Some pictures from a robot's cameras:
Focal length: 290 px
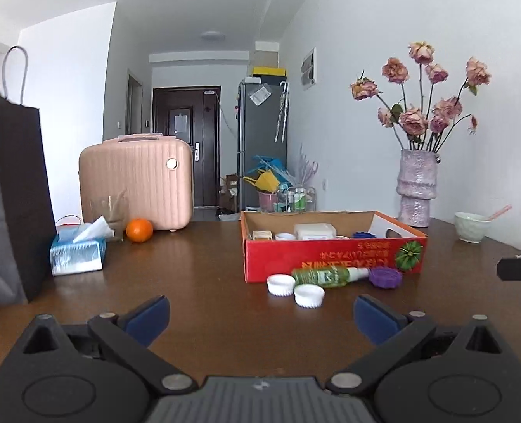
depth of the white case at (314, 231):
23.6 in
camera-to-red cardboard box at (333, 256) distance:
17.0 in
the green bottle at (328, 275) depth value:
16.0 in
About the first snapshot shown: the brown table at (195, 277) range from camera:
17.6 in
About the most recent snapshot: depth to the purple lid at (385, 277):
15.8 in
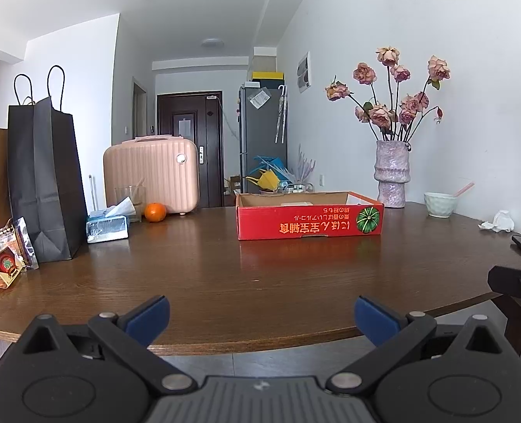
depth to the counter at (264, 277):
15.8 in
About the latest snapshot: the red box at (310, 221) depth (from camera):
23.0 in
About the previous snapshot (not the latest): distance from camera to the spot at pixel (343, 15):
62.0 in
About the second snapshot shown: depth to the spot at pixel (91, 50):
94.9 in
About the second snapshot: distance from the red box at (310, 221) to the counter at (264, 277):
8.6 in
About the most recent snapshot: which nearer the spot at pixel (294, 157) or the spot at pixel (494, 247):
the spot at pixel (494, 247)
